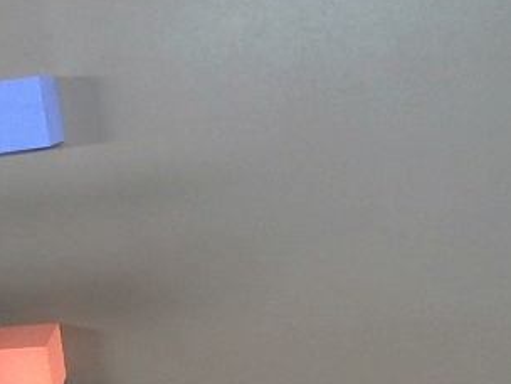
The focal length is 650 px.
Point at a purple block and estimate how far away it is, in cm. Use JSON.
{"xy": [17, 113], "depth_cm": 55.4}
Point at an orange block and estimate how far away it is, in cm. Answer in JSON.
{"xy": [22, 364], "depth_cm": 61.0}
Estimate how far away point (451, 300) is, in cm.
64.6
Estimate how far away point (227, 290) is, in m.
0.649
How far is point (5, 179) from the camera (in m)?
0.629
